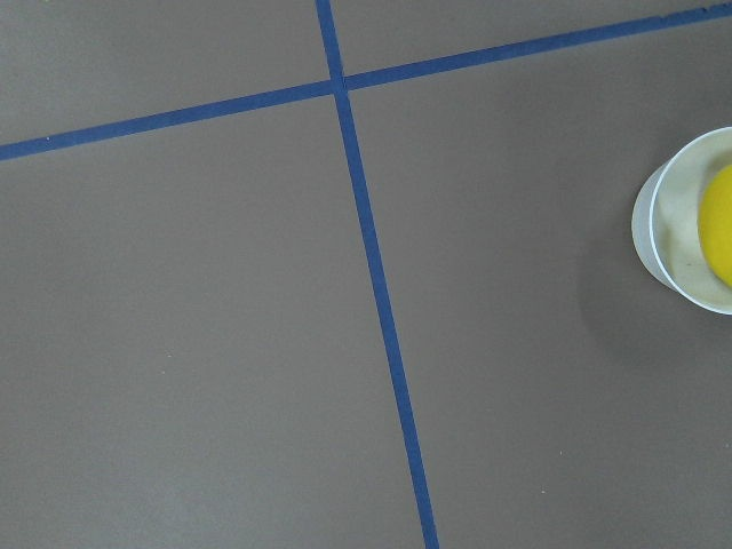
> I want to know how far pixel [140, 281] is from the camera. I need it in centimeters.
It's 39.7 centimeters away.
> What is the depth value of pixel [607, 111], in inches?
Around 16.0 inches.
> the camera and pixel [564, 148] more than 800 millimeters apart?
No
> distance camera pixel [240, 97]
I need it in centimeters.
39.6 centimeters from the camera.
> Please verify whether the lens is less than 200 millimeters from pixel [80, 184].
No
